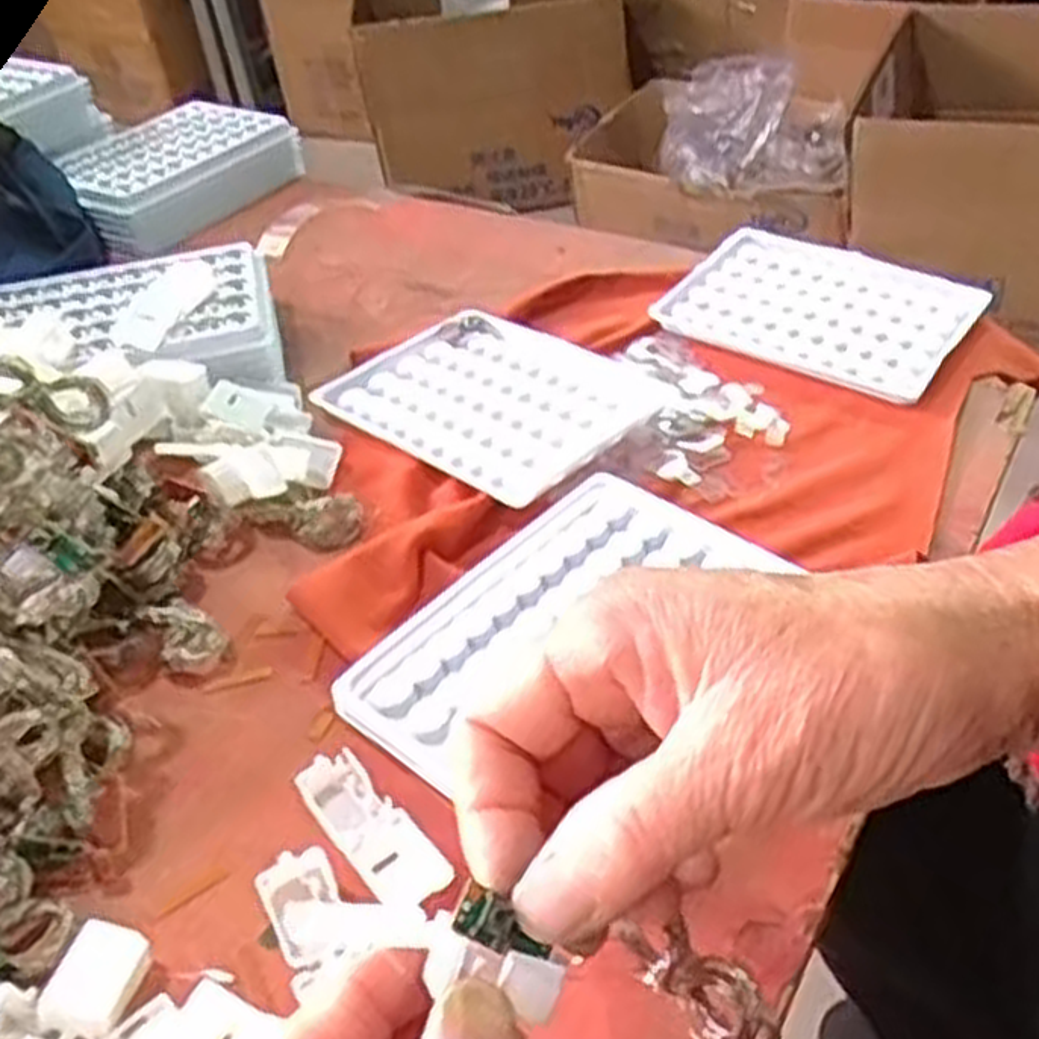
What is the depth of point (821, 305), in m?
0.517
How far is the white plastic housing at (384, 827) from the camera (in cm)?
32.5
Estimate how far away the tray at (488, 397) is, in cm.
48.4
